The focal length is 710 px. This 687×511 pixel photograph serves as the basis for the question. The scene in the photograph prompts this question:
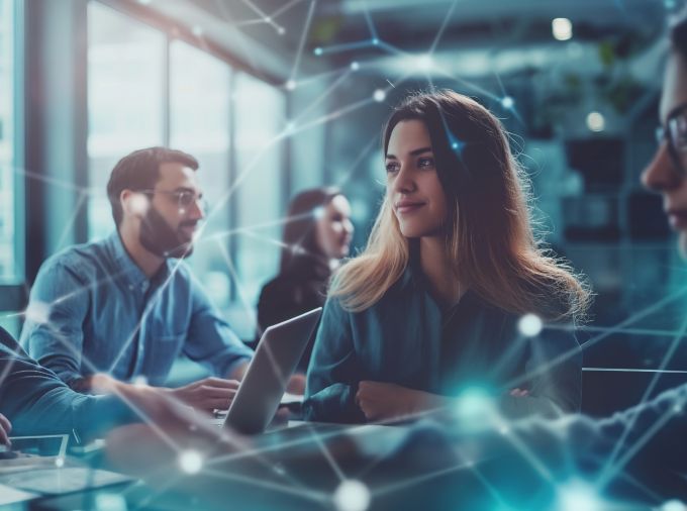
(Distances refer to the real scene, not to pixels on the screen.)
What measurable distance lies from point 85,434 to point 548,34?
4946 millimetres

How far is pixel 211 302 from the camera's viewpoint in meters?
2.17

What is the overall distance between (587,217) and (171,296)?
14.1 feet

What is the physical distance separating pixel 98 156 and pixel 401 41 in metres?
3.43

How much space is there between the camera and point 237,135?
380 centimetres

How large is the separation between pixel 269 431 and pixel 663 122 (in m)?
0.69

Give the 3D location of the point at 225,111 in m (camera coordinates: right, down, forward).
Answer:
(-0.61, -0.74, 3.65)

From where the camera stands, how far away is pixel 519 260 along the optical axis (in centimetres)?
146

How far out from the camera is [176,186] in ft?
6.40

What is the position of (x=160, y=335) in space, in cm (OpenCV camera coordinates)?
(-53, 23, 203)

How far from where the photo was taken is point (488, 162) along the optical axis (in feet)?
4.83

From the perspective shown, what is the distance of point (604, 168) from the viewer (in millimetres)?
5578

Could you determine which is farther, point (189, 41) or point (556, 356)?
point (189, 41)

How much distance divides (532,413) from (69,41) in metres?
2.01

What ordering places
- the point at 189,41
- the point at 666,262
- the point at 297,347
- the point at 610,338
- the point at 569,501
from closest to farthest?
the point at 569,501 < the point at 297,347 < the point at 610,338 < the point at 189,41 < the point at 666,262

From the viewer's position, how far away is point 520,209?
4.96 ft

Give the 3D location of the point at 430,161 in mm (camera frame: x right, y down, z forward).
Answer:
(172, -186, 1393)

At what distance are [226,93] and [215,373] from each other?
6.97 ft

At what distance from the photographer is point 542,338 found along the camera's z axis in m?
1.33

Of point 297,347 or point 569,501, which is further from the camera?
point 297,347

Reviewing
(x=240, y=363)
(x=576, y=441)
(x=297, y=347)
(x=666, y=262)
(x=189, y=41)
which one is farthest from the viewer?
(x=666, y=262)

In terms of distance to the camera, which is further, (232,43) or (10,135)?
(232,43)

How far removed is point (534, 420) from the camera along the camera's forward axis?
38.8 inches
